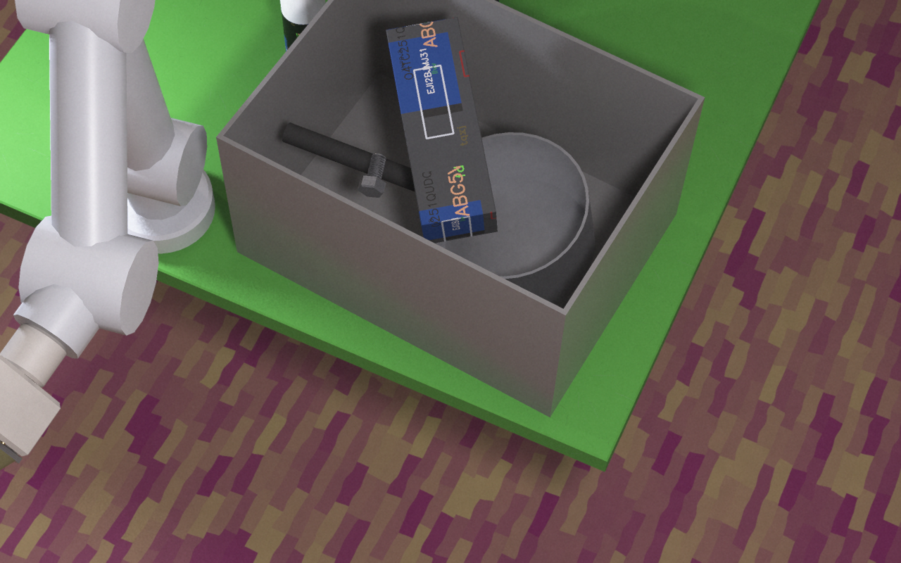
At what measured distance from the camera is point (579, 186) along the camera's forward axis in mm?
1722

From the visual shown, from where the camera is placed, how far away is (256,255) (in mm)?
1820

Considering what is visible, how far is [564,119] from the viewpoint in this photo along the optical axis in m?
1.840

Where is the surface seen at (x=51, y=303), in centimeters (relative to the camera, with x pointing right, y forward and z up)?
(-35.6, 146.6, -2.0)

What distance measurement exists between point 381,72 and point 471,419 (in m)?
0.722

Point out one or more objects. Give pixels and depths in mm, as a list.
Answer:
- box (442, 131): 1650 mm
- pot (524, 205): 1781 mm

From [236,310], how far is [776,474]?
3.307ft

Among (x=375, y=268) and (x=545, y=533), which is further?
(x=545, y=533)

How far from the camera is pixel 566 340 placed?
161.6 centimetres

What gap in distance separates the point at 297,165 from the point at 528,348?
39.2 centimetres

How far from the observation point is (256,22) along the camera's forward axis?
2.010 meters

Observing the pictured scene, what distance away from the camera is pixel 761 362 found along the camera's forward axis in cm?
256.8

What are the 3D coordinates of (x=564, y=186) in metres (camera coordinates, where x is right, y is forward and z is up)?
(0.123, 1.772, 0.102)

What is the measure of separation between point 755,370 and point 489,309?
1.038 m

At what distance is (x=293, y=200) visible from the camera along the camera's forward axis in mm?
1670

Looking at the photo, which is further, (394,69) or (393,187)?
(393,187)

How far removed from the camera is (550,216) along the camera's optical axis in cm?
177.0

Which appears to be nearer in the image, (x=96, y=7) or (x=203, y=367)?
(x=96, y=7)
